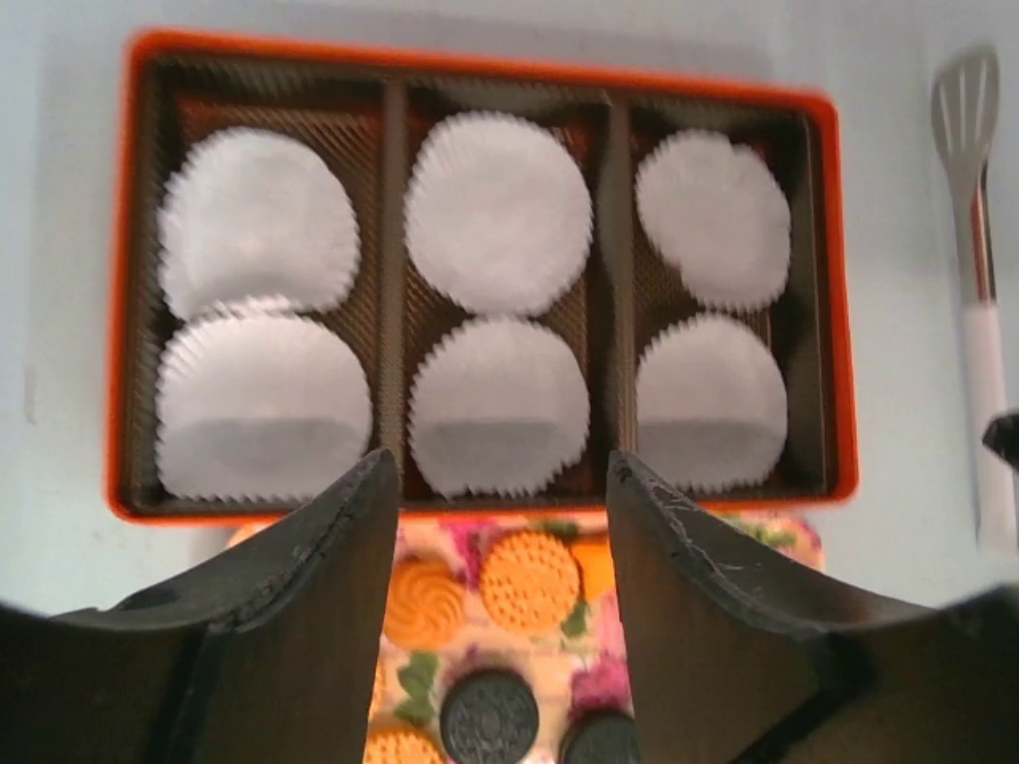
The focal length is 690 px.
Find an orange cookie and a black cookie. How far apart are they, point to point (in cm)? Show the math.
Orange cookie: pixel (530, 572), depth ≈ 32.6 cm
Black cookie: pixel (488, 715), depth ≈ 31.4 cm
Difference across the image ≈ 6.6 cm
Depth difference = 32.6 - 31.4 = 1.2 cm
Straight-line distance = √(difference across the image² + depth difference²) = √(6.6² + 1.2²) = 6.7 cm
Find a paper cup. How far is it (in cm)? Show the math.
Pixel: (497, 198)
Opposite edges: (498, 115), (498, 314)
Span in pixels = 314 - 115 = 199 px
True span ≈ 9.8 cm
Distance from the camera = focal length × true span / span in pixels = 690 × 9.8 / 199 = 34.0 cm
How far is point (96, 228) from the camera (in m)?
0.316
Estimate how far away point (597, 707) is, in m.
0.334
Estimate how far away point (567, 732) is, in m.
0.329
